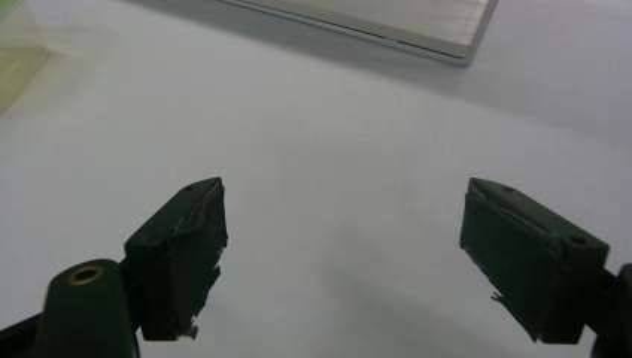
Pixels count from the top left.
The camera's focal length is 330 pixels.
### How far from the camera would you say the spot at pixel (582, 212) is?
About 159 millimeters.

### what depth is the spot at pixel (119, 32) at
About 268 millimeters.

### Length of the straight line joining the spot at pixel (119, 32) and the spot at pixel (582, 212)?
About 344 millimeters.

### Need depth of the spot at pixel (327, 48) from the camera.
About 248 millimeters.

